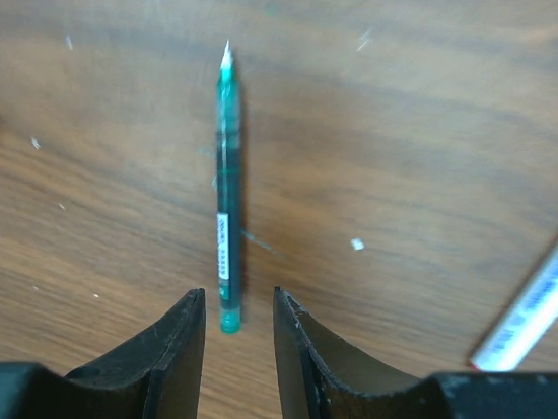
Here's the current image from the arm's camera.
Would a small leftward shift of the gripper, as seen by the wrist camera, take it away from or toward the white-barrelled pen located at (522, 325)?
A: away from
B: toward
A: away from
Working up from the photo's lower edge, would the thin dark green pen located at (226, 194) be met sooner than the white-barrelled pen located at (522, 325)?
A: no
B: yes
A: no
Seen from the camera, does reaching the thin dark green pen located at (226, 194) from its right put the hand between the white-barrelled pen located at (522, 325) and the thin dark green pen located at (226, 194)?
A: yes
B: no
A: yes
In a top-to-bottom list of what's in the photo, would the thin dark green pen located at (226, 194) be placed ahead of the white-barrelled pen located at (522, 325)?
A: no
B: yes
B: yes
